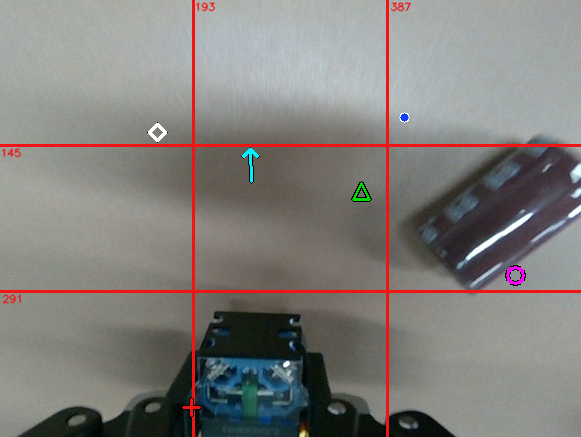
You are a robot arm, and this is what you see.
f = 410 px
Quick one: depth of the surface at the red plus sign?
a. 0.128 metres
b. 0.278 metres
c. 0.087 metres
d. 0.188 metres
a.
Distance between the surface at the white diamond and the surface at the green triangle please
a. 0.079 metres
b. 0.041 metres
a.
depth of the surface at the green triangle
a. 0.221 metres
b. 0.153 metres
b.
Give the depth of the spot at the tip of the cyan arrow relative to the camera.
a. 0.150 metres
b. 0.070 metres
a.
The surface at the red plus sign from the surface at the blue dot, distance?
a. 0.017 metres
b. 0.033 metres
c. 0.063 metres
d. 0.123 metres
d.
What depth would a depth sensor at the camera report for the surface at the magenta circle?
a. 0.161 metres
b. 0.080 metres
a.
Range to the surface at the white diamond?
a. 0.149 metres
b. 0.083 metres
a.
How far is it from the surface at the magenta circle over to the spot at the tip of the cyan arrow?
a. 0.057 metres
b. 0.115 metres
b.
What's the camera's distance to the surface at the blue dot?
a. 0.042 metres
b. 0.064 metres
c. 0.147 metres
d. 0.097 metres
c.
